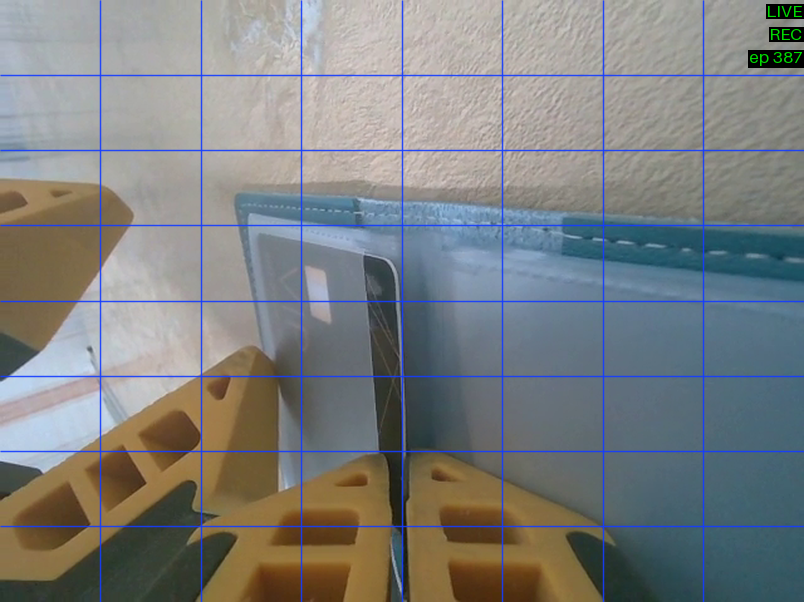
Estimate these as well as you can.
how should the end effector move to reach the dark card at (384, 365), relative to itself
left 0.4 centimeters; up 2.0 centimeters; forward 0.8 centimeters
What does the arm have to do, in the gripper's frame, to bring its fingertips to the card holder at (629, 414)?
right 2.9 centimeters; up 3.1 centimeters; back 1.9 centimeters
